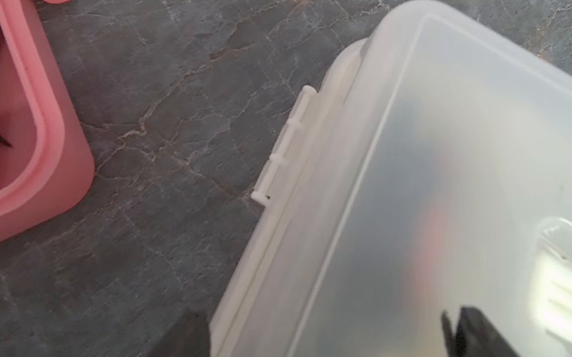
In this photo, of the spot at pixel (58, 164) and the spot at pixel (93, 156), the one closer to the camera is the spot at pixel (58, 164).
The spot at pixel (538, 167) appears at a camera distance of 0.118 meters.
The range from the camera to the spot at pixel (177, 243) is 0.222 meters.
